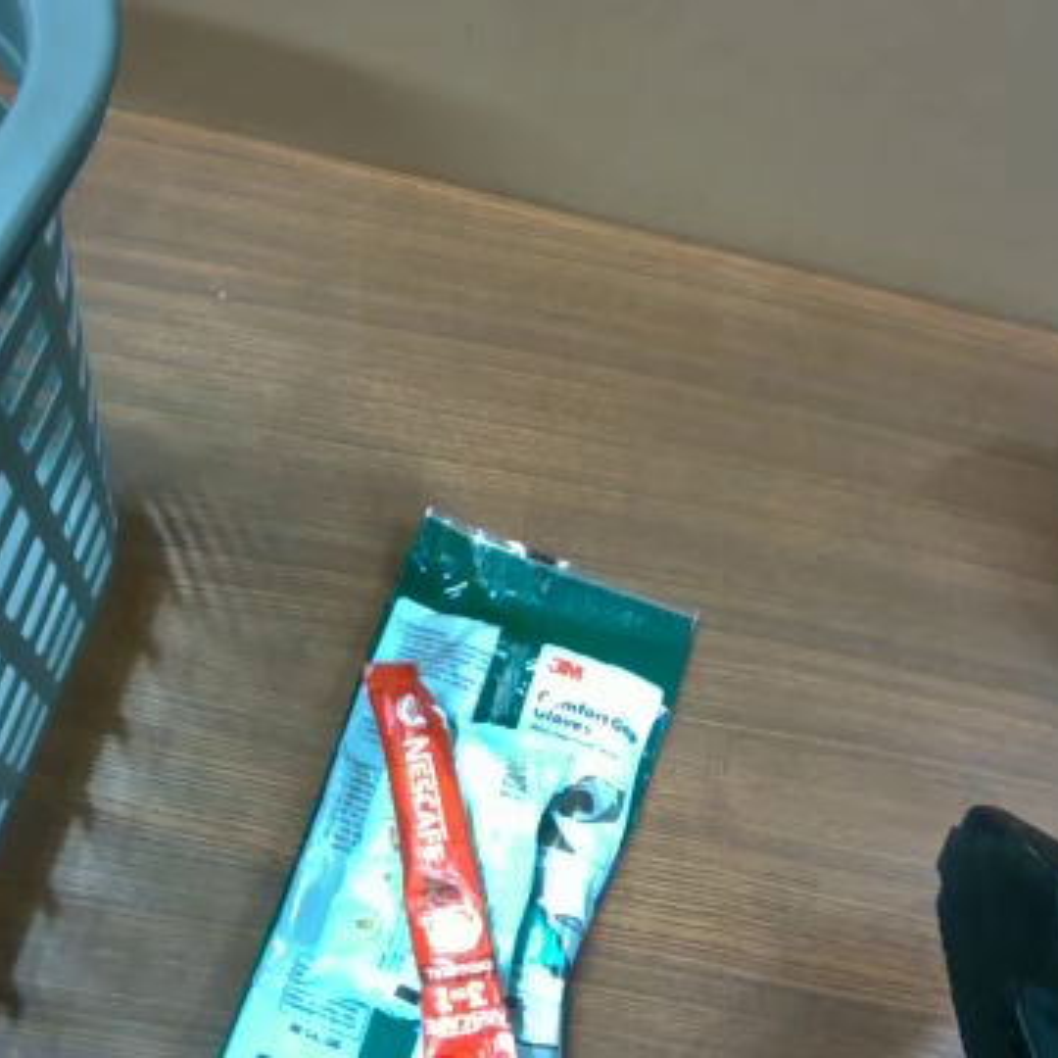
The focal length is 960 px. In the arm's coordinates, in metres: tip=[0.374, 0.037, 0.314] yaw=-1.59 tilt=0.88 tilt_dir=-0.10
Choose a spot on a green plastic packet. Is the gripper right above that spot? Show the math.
Green plastic packet: pixel (548, 656)
Going straight down, the gripper lands at: (364, 931)
Gap right in the image ≈ 0.079 m
Gap up in the image ≈ 0.117 m
Image right, in the arm's axes = (cos(yaw), sin(yaw)) = (cos(-1.59), sin(-1.59)) = (-0.019, -1.000)
Image up, in the arm's axes = (-sin(yaw), cos(yaw)) = (1.000, -0.019)
Move = gap right · image right + gap up · image up = 0.079 · (-0.019, -1.000) + 0.117 · (1.000, -0.019) = (0.115, -0.081) m
New position = tip + move = (0.374, 0.037) + (0.115, -0.081) = (0.489, -0.044) m
Distance to move = √(0.115² + (-0.081)²) = 0.141 m
Lined up (within 0.02 m)? 0.141 ≥ 0.02, so no
